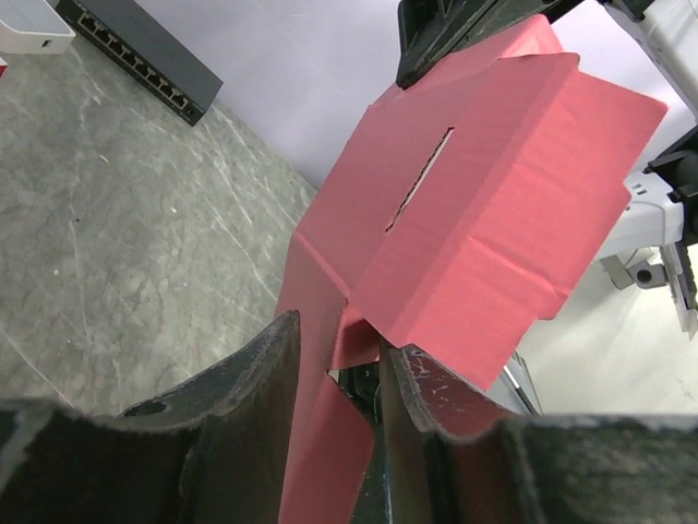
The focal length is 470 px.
Taking 20 centimeters as the threshold, is the spot at pixel [41, 76] beyond it from the camera?
(A) Yes
(B) No
(A)
How far away from the viewer does the spot at pixel [255, 411] sit?
(A) 18 centimeters
(B) 83 centimeters
(C) 39 centimeters
(D) 8 centimeters
(D)
depth of the spot at pixel [104, 225]
(A) 51 centimeters
(B) 35 centimeters
(B)
closest to cam between the spot at pixel [480, 335] and the spot at pixel [307, 185]?
(A) the spot at pixel [480, 335]
(B) the spot at pixel [307, 185]
(A)
Is the distance from the camera to the spot at pixel [187, 117] smaller than the distance from the camera to the spot at pixel [339, 108]?
(A) Yes
(B) No
(A)
Between the spot at pixel [307, 185] and the spot at pixel [104, 225], what's the distance?
(A) 36 centimeters
(B) 17 centimeters
(A)
I'd like to know the distance between the spot at pixel [339, 108] and the spot at pixel [187, 117].
(A) 24 centimeters
(B) 41 centimeters
(A)
